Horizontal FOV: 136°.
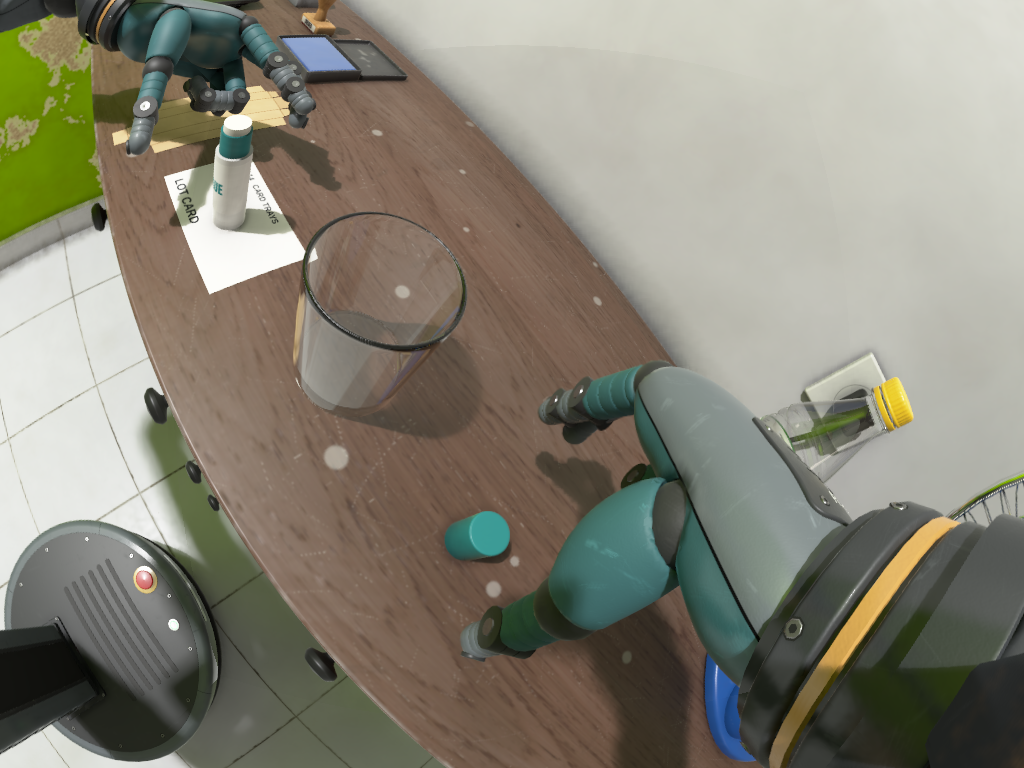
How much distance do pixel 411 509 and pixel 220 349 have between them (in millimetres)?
148

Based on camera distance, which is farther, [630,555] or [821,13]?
[821,13]

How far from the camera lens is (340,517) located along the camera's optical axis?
0.701ft

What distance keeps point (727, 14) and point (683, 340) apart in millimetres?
348

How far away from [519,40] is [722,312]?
38.8 centimetres

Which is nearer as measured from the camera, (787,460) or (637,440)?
(787,460)

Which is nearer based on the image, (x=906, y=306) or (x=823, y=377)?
(x=906, y=306)

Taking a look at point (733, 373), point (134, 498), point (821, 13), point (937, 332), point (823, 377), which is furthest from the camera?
point (134, 498)

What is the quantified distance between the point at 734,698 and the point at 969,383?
0.365 meters

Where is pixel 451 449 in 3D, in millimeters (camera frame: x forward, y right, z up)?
(268, -38, -41)

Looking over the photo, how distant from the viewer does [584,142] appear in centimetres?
41.4

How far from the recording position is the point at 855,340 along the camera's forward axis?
0.320 metres

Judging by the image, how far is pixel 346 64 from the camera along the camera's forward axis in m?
0.377

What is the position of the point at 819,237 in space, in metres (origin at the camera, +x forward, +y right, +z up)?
(0.307, 0.280, 0.133)

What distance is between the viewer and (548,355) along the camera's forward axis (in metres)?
0.350

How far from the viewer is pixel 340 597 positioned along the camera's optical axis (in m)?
0.194

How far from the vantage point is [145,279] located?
0.649ft

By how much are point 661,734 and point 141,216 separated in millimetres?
543

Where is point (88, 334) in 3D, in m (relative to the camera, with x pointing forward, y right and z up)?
(0.720, -1.087, 0.127)

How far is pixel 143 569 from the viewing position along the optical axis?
1.610 ft

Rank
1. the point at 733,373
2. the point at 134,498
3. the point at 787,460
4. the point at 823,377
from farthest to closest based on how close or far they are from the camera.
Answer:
1. the point at 134,498
2. the point at 733,373
3. the point at 823,377
4. the point at 787,460

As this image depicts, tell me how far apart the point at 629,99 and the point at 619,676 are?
51.0 centimetres

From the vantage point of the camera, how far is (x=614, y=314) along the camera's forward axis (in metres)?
0.427
